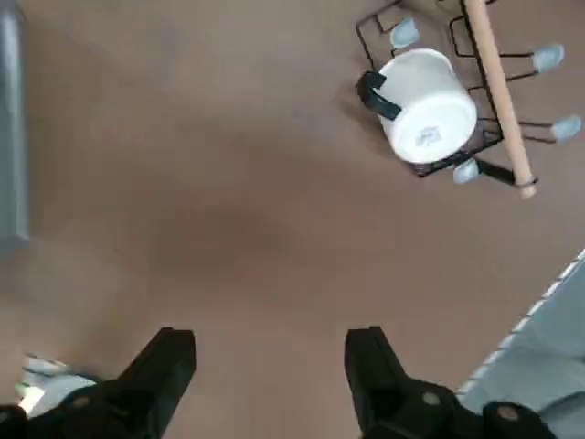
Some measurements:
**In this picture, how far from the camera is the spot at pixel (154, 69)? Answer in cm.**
48.2

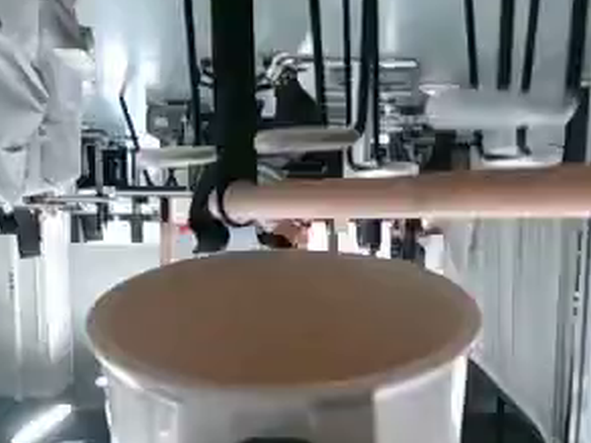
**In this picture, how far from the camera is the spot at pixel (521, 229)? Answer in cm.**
646.2

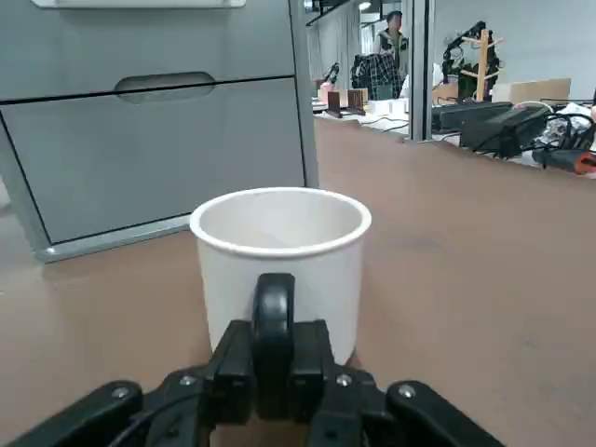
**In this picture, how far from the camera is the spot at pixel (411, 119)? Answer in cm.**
84.2

